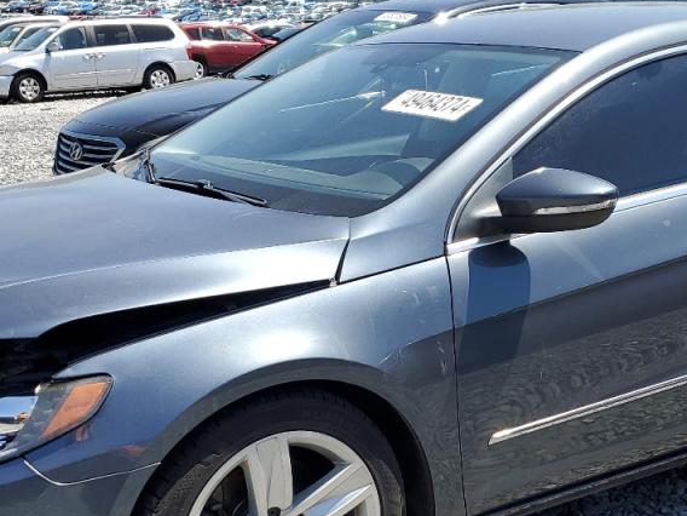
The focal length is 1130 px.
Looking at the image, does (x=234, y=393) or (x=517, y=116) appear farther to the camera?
(x=517, y=116)

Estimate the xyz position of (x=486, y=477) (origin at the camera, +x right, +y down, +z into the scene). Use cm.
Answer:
(40, 61, 311)

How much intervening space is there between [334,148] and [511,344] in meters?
0.93

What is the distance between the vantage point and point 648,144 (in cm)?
347

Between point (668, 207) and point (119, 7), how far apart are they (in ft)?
232

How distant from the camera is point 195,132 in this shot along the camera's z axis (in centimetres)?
421

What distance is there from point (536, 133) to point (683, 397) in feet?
3.10

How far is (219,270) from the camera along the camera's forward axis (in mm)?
2832

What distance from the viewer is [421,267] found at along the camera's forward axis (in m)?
3.00

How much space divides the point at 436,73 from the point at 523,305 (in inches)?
39.6

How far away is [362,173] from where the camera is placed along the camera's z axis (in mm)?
3351

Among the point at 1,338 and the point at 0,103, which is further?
the point at 0,103

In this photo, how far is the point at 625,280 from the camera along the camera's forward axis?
10.7ft

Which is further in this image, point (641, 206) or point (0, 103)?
point (0, 103)

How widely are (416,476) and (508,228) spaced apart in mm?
718

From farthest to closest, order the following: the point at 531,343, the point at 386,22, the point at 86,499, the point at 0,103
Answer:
the point at 0,103 > the point at 386,22 > the point at 531,343 > the point at 86,499

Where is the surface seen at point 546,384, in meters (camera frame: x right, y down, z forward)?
(0.57, 0.36, 3.14)

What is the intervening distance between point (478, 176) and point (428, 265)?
0.32m

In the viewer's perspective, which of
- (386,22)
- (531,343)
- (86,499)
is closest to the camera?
(86,499)

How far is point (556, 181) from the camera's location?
303 centimetres

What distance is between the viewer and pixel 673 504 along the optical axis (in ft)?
12.6

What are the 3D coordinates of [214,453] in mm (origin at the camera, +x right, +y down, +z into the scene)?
(-301, 460, 2654)

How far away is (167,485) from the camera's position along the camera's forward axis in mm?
2617
